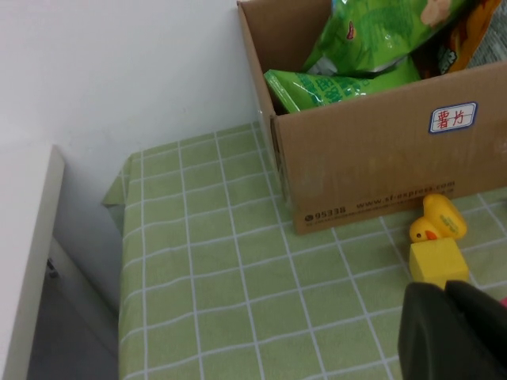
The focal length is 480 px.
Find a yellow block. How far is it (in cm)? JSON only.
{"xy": [437, 261], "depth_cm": 41.1}
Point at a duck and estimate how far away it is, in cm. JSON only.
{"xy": [442, 221], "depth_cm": 44.0}
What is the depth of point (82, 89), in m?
0.615
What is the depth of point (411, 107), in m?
0.396
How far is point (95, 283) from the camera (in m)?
0.878
